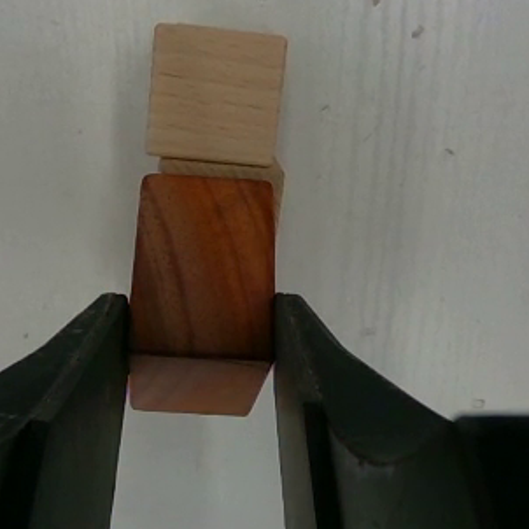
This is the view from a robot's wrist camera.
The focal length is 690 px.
Would it be wrong to say the reddish-brown wooden block located at (x=169, y=384) is in the left half of the picture?
Answer: no
Does a band rising from the image's bottom edge touch the reddish-brown wooden block located at (x=169, y=384) before it touches the brown block located at (x=214, y=77)?
Answer: yes
